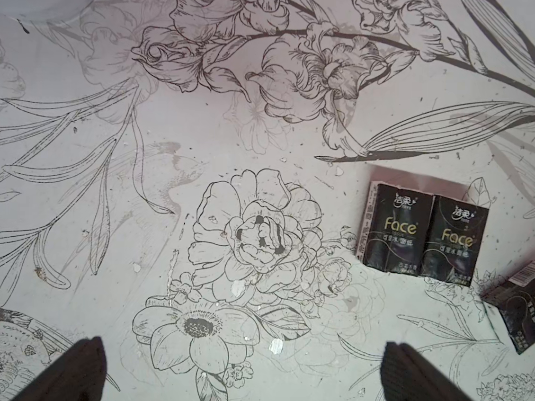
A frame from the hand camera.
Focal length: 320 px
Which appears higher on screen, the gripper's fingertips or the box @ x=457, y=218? the box @ x=457, y=218
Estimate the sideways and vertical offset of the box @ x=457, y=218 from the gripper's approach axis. 16.3 cm right, 5.0 cm down
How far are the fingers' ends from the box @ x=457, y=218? 22.5 cm
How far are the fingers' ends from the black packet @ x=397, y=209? 18.8 cm
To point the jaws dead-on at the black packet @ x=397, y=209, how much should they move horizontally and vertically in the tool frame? 11.4 cm right, 4.0 cm down
